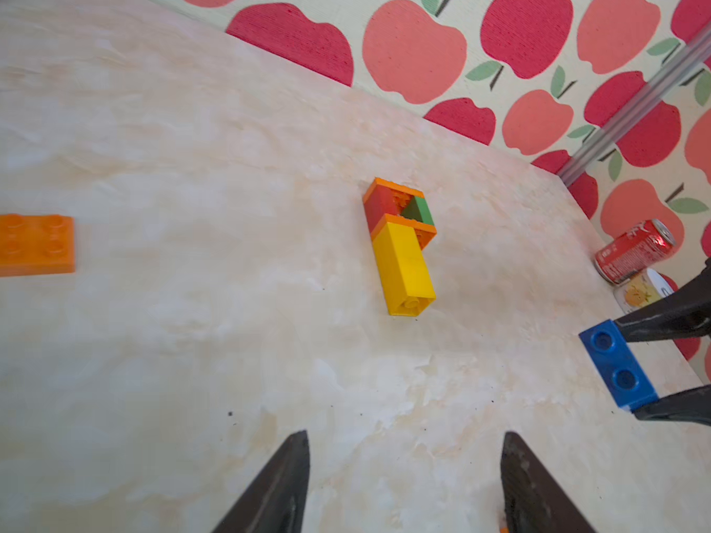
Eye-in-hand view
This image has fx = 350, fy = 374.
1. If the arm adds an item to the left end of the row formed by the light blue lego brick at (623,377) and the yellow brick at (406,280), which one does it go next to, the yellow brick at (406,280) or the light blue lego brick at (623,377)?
The yellow brick.
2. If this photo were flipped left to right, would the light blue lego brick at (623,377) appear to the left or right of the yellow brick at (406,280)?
Left.
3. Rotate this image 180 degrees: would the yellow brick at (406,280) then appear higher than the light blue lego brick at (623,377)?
No.
